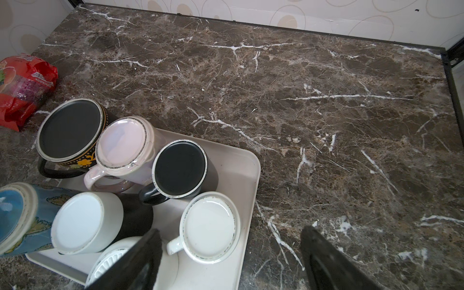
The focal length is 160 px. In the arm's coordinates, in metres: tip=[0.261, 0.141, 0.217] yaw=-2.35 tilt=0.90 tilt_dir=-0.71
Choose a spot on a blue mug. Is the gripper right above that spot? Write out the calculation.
Blue mug: pixel (39, 210)
Where the gripper would land: (238, 228)
Error right in the picture: about -0.257 m
Error up in the picture: about 0.021 m
Picture right, in the arm's axes = (cos(yaw), sin(yaw)) = (cos(-2.35), sin(-2.35)) = (-0.703, -0.711)
Picture up, in the arm's axes = (-sin(yaw), cos(yaw)) = (0.711, -0.703)
Move = error right * picture right + error up * picture up = -0.257 * (-0.703, -0.711) + 0.021 * (0.711, -0.703) = (0.196, 0.168) m
Target = tip + move = (0.261, 0.141) + (0.196, 0.168) = (0.457, 0.309) m
Length of the move = sqrt(0.196^2 + 0.168^2) = 0.258 m
Lined up (within 0.02 m)? 0.258 >= 0.02, so no
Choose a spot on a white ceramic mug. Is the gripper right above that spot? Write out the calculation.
White ceramic mug: pixel (210, 226)
Where the gripper would land: (238, 228)
Error right in the picture: about -0.037 m
Error up in the picture: about 0.003 m
Picture right, in the arm's axes = (cos(yaw), sin(yaw)) = (cos(-2.35), sin(-2.35)) = (-0.703, -0.711)
Picture up, in the arm's axes = (-sin(yaw), cos(yaw)) = (0.711, -0.703)
Move = error right * picture right + error up * picture up = -0.037 * (-0.703, -0.711) + 0.003 * (0.711, -0.703) = (0.028, 0.024) m
Target = tip + move = (0.261, 0.141) + (0.028, 0.024) = (0.289, 0.165) m
Length of the move = sqrt(0.028^2 + 0.024^2) = 0.037 m
Lined up (within 0.02 m)? 0.037 >= 0.02, so no
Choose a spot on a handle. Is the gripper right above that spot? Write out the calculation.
Handle: pixel (58, 174)
Where the gripper would land: (238, 228)
Error right in the picture: about -0.337 m
Error up in the picture: about 0.085 m
Picture right, in the arm's axes = (cos(yaw), sin(yaw)) = (cos(-2.35), sin(-2.35)) = (-0.703, -0.711)
Picture up, in the arm's axes = (-sin(yaw), cos(yaw)) = (0.711, -0.703)
Move = error right * picture right + error up * picture up = -0.337 * (-0.703, -0.711) + 0.085 * (0.711, -0.703) = (0.297, 0.180) m
Target = tip + move = (0.261, 0.141) + (0.297, 0.180) = (0.558, 0.321) m
Length of the move = sqrt(0.297^2 + 0.180^2) = 0.347 m
Lined up (within 0.02 m)? 0.347 >= 0.02, so no
